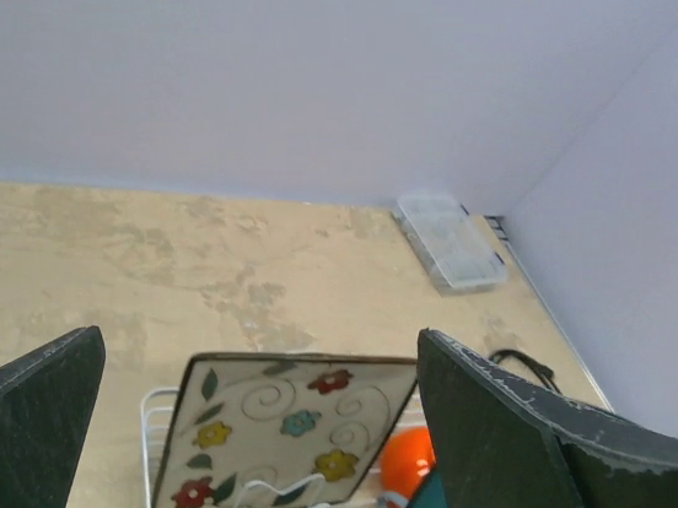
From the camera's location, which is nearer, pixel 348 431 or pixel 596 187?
pixel 348 431

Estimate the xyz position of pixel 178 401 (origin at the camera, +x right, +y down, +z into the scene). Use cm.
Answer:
(-12.4, 11.4, 39.9)

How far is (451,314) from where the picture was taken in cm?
88.3

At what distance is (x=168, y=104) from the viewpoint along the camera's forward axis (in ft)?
2.28

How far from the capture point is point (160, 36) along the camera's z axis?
620mm

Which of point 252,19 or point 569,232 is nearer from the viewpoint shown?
point 252,19

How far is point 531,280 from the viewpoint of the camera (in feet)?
3.57

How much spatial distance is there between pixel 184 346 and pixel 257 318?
112 millimetres

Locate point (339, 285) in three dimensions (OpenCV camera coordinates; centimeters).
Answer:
(-0.2, 4.8, 82.0)

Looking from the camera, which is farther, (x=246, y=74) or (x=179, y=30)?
(x=246, y=74)

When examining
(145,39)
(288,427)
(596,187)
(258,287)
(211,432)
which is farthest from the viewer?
(596,187)

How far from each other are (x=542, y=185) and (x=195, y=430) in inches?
35.09

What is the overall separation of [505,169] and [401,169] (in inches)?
8.90

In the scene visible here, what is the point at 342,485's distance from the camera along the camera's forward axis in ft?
1.80

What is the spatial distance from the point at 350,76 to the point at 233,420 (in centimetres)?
51.3

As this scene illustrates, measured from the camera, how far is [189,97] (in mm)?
697

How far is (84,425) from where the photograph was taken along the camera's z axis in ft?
0.42

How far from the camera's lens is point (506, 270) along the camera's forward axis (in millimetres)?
950

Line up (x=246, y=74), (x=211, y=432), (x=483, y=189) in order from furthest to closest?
(x=483, y=189) > (x=246, y=74) > (x=211, y=432)

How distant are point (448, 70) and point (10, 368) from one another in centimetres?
80.1

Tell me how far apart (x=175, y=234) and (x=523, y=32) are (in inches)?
23.13

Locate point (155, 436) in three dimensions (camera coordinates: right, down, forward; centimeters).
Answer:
(-19.8, 19.7, 55.3)

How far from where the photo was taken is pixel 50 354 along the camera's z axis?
11.2 centimetres
